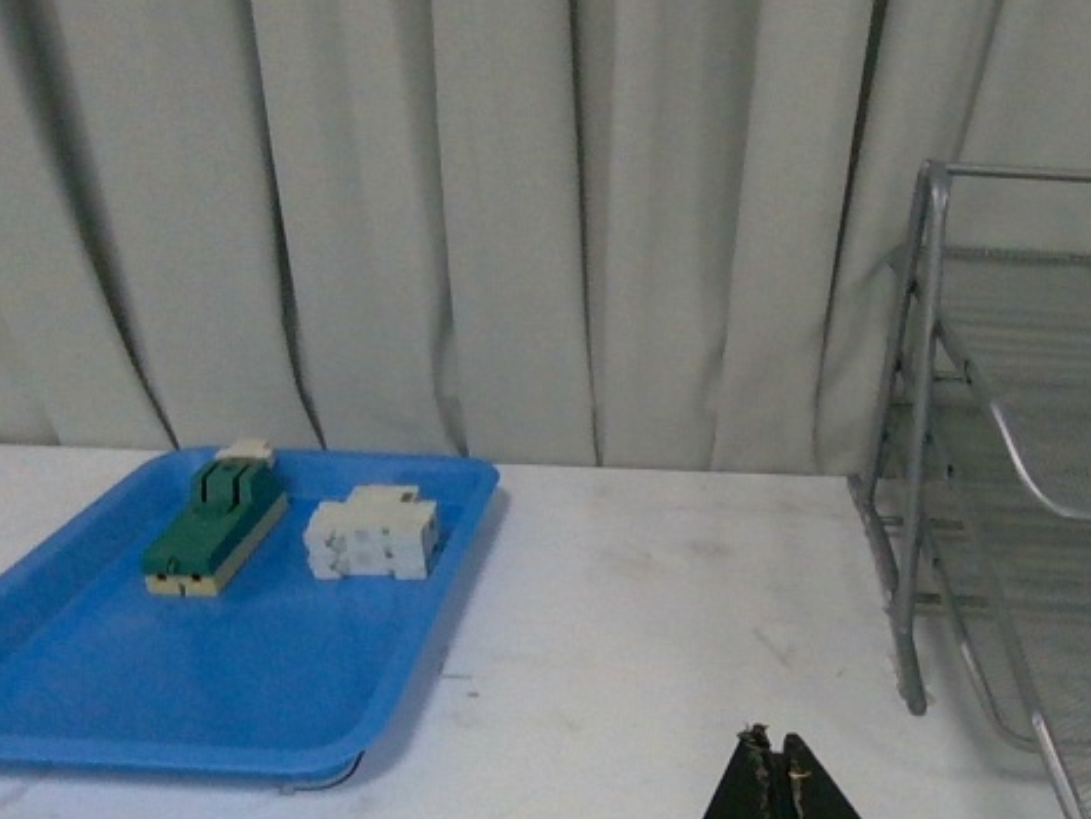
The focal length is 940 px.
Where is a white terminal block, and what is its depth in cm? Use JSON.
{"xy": [367, 533], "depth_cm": 59.8}
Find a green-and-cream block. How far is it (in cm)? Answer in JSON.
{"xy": [212, 524], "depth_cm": 60.9}
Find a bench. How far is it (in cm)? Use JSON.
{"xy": [629, 665], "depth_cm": 54.1}
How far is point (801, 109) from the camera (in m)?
0.586
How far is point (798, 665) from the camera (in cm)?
54.4
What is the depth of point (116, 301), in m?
0.699
